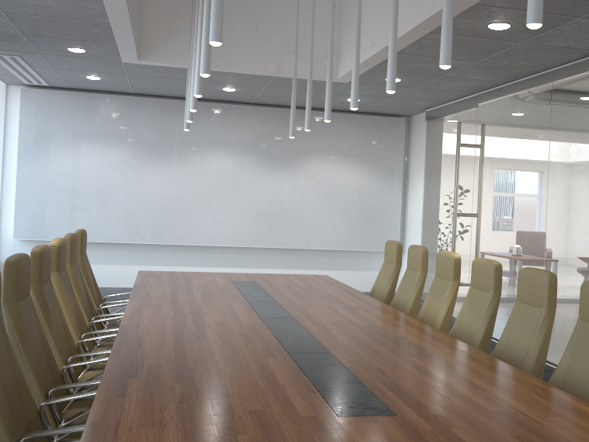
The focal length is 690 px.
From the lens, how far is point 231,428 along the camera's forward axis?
2.76 metres

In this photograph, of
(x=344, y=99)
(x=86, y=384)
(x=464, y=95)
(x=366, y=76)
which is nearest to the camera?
(x=86, y=384)

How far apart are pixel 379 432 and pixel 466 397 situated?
741mm

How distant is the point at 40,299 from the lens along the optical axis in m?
4.83

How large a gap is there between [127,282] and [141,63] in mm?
4429

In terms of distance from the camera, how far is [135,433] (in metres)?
2.67

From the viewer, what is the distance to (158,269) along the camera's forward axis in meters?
12.1

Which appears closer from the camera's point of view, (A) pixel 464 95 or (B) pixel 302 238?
(A) pixel 464 95

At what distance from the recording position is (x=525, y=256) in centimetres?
838

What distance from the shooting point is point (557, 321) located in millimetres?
7642

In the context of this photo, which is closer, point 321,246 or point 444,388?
point 444,388

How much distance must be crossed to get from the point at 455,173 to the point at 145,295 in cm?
547

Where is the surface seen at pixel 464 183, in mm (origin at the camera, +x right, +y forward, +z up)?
(2550, 10219, 560)

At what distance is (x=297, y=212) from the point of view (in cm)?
1228

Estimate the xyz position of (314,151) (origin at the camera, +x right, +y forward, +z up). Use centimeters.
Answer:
(36, 1230, 125)

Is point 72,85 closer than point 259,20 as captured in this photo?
No

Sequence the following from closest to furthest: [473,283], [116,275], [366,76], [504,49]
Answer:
[473,283], [504,49], [366,76], [116,275]

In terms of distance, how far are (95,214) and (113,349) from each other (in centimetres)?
796

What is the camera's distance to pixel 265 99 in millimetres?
11623

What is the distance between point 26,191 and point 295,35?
5439mm

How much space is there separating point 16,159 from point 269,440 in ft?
33.4

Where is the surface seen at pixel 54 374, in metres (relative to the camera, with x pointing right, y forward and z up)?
(-1.52, 4.48, -0.97)

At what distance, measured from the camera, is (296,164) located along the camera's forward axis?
1225cm
